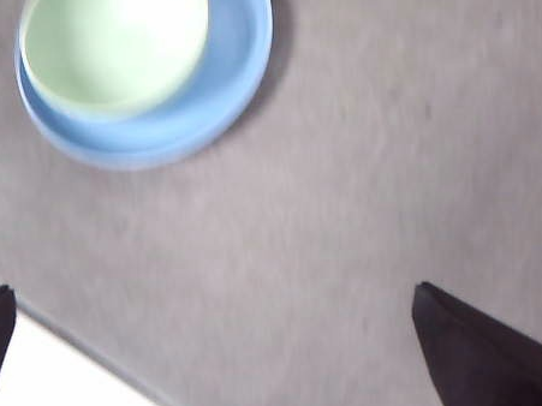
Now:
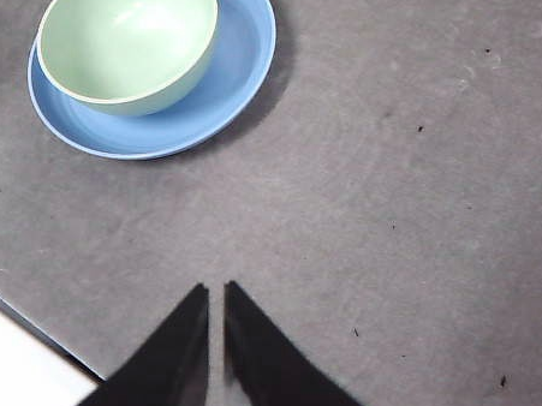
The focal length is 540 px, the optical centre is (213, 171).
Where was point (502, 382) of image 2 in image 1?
hidden
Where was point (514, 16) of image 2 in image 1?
out of view
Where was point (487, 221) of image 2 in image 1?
[495, 209]
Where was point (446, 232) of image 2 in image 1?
[454, 222]
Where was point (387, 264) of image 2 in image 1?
[395, 257]
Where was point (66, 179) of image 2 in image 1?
[69, 179]
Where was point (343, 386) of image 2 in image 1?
[354, 379]
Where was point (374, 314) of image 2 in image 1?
[383, 307]
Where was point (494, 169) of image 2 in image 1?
[504, 153]
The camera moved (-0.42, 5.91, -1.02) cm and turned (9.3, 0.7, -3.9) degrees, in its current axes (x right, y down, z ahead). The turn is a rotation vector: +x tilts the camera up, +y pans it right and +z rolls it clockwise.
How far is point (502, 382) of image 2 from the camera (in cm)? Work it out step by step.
Match in image 1: hidden, so can't triangulate
Estimated depth ≈ 30.4 cm
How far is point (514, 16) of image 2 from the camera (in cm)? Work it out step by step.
Match in image 1: out of view, so can't triangulate
Estimated depth ≈ 40.7 cm
